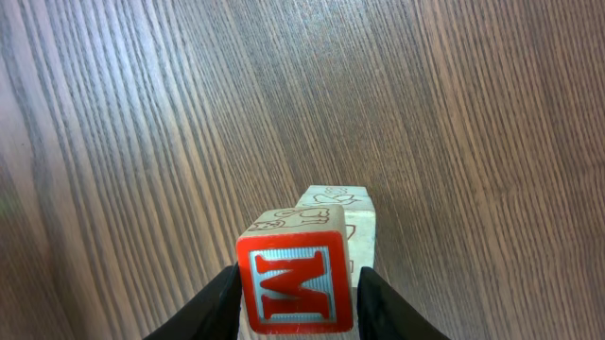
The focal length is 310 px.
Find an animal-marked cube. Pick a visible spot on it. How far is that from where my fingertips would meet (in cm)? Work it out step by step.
Where the fingertips would meet: at (299, 281), depth ≈ 9.5 cm
Animal-marked cube: at (293, 253), depth ≈ 8.6 cm
Forward = object depth − fingertip depth = 8.6 − 9.5 = -0.9 cm
Right of the fingertips ≈ -0.2 cm
Down from the fingertips ≈ -1.1 cm
Straight-line distance = √(forward² + right² + down²) = √((-0.9)² + (-0.2)² + (-1.1)²) = 1.4 cm
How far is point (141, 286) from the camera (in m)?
0.200
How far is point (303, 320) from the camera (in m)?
0.089
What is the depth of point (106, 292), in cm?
20.4
